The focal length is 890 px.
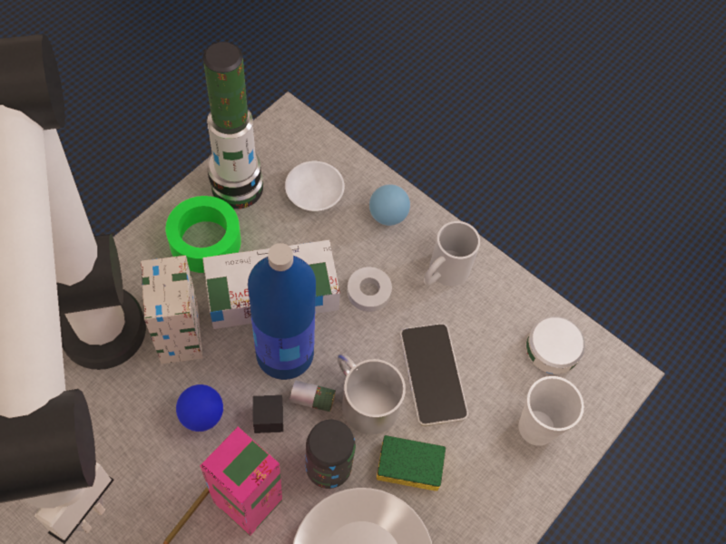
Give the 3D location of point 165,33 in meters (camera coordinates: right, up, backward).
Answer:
(-0.599, 0.726, -2.711)

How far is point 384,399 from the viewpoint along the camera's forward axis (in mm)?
1324

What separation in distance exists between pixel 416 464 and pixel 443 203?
132.4cm

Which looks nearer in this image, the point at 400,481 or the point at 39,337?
the point at 39,337

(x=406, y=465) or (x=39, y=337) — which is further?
(x=406, y=465)

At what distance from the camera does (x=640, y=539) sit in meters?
2.086

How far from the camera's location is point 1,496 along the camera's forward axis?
83.8 cm

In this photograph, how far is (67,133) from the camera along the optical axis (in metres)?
2.519

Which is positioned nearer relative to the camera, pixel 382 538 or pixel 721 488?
pixel 382 538

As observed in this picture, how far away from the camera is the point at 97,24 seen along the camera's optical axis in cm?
271.1

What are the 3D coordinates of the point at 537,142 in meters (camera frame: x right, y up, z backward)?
(0.509, 0.377, -2.603)

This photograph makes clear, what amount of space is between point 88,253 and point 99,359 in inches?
9.08

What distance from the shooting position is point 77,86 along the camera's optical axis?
259.8 centimetres

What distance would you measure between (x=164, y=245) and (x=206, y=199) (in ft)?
0.328

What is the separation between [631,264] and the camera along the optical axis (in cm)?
243.1

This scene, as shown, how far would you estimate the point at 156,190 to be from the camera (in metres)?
2.449

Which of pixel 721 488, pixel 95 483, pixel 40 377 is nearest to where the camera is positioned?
pixel 40 377

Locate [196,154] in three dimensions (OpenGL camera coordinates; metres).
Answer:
(-0.469, 0.331, -2.512)

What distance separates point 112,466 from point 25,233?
0.501 m

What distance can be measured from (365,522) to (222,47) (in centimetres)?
68.0

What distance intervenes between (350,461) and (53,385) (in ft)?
1.471

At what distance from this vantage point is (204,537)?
122.1 cm

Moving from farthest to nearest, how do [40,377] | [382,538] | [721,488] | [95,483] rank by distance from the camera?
1. [721,488]
2. [382,538]
3. [95,483]
4. [40,377]
